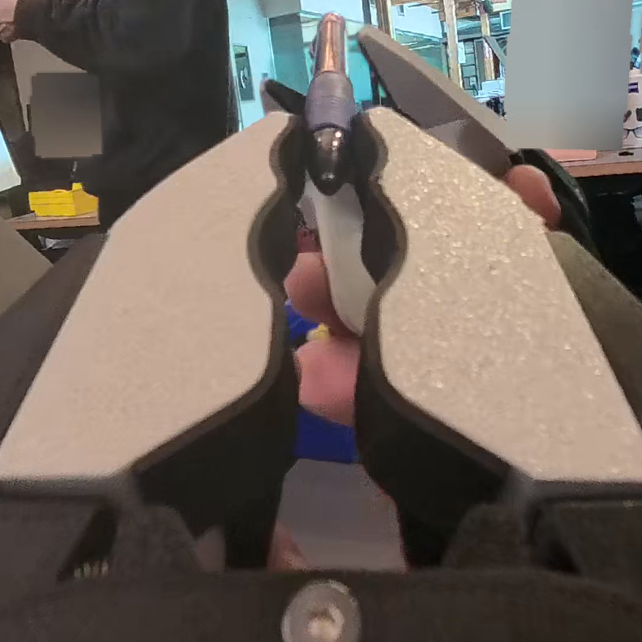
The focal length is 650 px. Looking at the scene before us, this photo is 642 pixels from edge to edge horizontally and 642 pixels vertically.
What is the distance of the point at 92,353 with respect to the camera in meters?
0.078

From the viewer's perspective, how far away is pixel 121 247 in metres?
0.091

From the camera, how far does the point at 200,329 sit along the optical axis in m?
0.081

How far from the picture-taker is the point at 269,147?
0.356 ft

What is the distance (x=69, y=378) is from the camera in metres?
0.076

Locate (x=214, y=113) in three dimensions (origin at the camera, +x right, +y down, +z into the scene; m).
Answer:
(-0.219, -0.430, 1.262)

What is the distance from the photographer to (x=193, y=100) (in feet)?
3.977

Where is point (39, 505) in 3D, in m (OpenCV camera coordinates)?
(-0.026, 0.016, 0.067)

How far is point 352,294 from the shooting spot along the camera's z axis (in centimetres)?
18.3

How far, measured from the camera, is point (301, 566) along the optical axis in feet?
1.473

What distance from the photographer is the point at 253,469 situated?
0.254 feet
